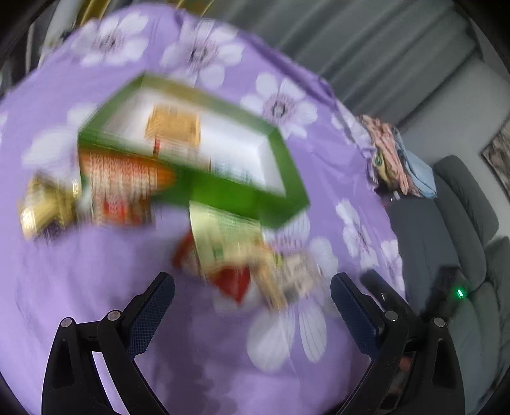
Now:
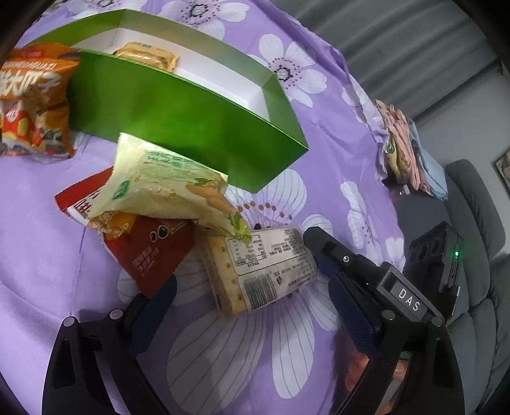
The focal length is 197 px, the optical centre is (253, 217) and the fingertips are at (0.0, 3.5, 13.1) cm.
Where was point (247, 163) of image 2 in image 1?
[270, 213]
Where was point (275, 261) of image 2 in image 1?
[296, 276]
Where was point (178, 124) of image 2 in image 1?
[223, 197]
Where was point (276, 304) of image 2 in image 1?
[300, 302]
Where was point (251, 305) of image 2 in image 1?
[287, 302]
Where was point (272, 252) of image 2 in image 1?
[294, 271]
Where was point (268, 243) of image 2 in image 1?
[291, 266]
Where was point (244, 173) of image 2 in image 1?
[269, 218]
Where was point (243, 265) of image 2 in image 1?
[280, 282]
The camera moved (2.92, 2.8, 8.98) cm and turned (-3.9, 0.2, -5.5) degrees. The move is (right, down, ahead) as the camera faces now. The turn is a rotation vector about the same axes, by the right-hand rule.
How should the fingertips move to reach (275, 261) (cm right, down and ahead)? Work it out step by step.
In image 1: (296, 276)
Lens distortion: too large to triangulate
Estimated depth ≈ 14.4 cm
Right of the camera = (x − centre x) × depth ÷ focal length = (275 − 253) × 14.4 ÷ 197 = 1.6 cm
Down from the camera = (y − centre y) × depth ÷ focal length = (261 − 217) × 14.4 ÷ 197 = 3.2 cm
From the fingertips = (right, down, depth) − fingertips = (1.6, 3.2, 14.4) − (0.0, 3.5, 13.1) = (1.6, -0.3, 1.3) cm
Between the fingers? maybe
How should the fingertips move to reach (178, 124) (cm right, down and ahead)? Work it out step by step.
In image 1: (223, 197)
Lens distortion: too large to triangulate
Estimated depth ≈ 11.7 cm
Right of the camera ≈ -5.1 cm
Down from the camera ≈ -6.4 cm
From the fingertips = (right, down, depth) − fingertips = (-5.1, -6.4, 11.7) − (0.0, 3.5, 13.1) = (-5.1, -9.9, -1.4) cm
Between the fingers? no
